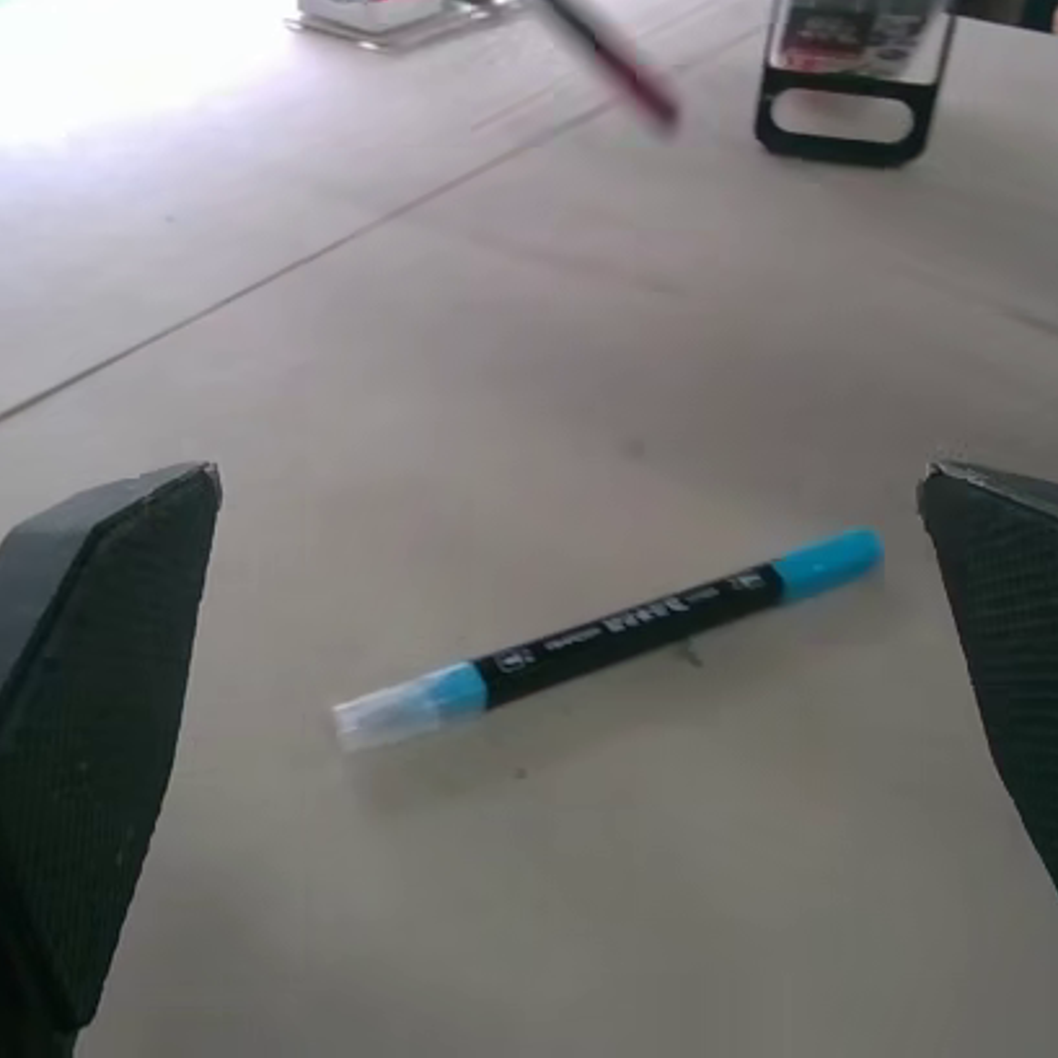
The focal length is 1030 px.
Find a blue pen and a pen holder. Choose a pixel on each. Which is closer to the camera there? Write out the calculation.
Blue pen: pixel (456, 694), depth ≈ 22.6 cm
Pen holder: pixel (860, 34), depth ≈ 45.5 cm
Depths: 22.6 < 45.5
Closer: blue pen
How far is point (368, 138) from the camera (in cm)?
49.3
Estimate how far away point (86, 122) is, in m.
0.513
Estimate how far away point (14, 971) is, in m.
0.063
